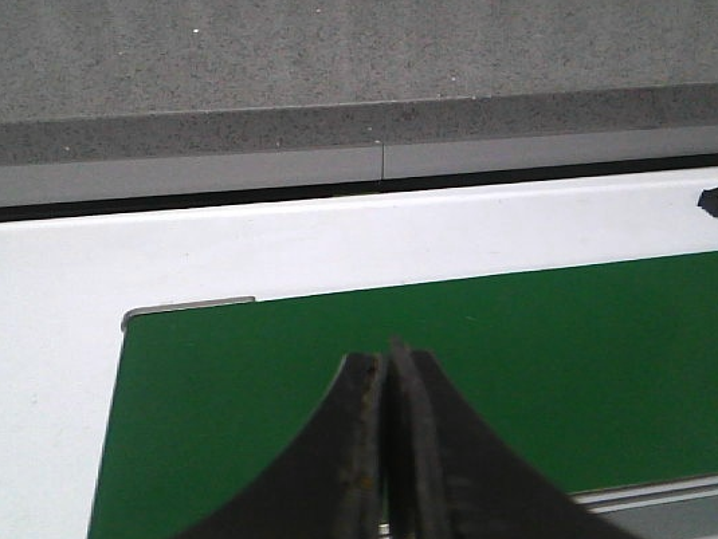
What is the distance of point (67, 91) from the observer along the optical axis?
549 millimetres

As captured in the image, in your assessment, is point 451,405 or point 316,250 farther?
point 316,250

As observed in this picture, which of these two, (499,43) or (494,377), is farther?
(499,43)

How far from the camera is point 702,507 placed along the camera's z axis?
1.122 feet

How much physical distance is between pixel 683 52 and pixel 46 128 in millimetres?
549

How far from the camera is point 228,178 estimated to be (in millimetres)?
584

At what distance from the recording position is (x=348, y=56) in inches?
23.17

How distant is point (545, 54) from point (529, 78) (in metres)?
0.05

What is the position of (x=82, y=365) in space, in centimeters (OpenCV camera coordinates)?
(-19.0, 6.6, 46.7)

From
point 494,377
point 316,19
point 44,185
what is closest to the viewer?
point 494,377

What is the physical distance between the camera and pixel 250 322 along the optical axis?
0.40 meters

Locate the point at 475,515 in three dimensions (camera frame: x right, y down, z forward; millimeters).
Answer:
(11, 24, 66)

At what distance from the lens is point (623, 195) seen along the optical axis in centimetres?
59.0

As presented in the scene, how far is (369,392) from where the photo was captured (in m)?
0.10

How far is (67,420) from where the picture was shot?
0.43 meters

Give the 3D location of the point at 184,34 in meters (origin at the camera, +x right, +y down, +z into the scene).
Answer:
(-0.164, -0.223, 0.623)

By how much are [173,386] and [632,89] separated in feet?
1.42

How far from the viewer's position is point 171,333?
15.63 inches

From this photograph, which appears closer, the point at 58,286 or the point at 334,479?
the point at 334,479

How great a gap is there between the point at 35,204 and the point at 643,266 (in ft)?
1.63

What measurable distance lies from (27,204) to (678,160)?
59.7 centimetres

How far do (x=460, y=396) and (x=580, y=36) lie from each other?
59.4cm

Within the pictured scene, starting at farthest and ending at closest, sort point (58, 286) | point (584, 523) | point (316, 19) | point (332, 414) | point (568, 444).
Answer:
1. point (316, 19)
2. point (58, 286)
3. point (568, 444)
4. point (332, 414)
5. point (584, 523)
